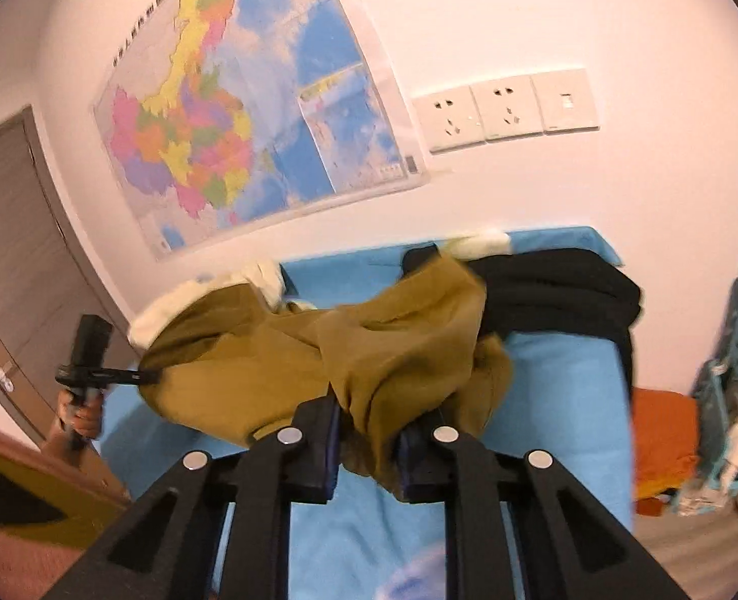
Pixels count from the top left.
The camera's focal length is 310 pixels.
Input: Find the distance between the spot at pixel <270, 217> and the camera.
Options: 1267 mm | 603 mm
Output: 603 mm
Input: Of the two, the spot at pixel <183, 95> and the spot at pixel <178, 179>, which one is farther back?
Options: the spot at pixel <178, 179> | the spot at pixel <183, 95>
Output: the spot at pixel <178, 179>
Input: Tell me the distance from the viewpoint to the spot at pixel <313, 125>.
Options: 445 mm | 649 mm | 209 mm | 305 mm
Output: 445 mm
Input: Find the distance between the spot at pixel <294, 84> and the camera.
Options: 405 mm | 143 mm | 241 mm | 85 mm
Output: 405 mm
